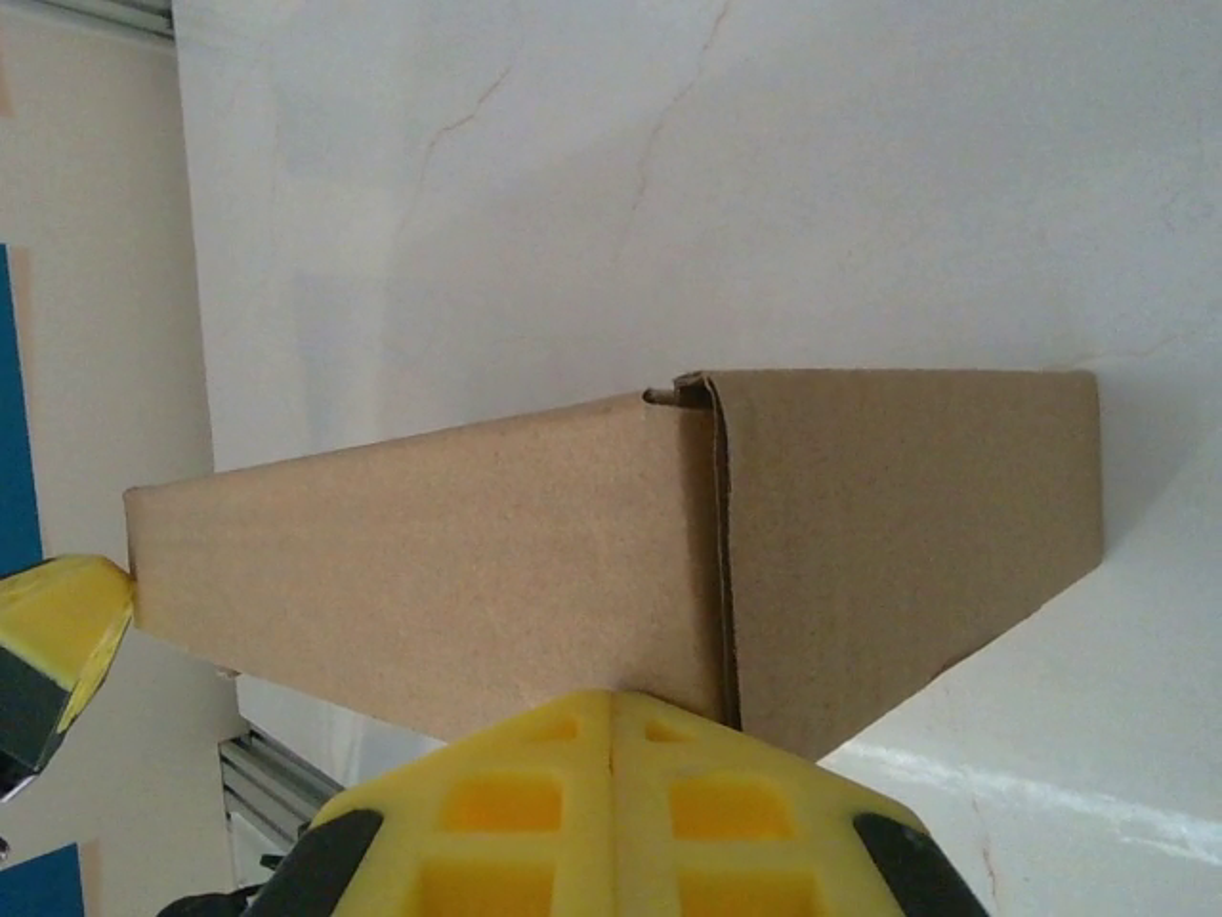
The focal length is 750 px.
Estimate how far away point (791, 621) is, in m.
0.095
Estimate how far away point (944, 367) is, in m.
0.217
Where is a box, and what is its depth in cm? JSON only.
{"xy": [770, 553], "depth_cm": 9.2}
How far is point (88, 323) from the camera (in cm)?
69.5
